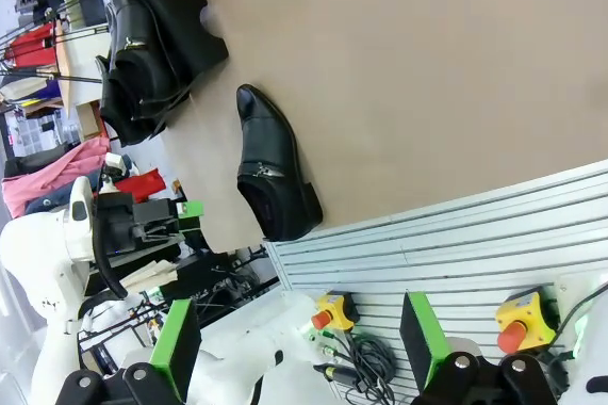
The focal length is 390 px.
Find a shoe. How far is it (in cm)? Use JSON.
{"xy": [283, 201], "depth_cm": 59.5}
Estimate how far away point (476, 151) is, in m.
0.386
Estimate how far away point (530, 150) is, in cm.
33.6
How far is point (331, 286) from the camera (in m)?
0.944
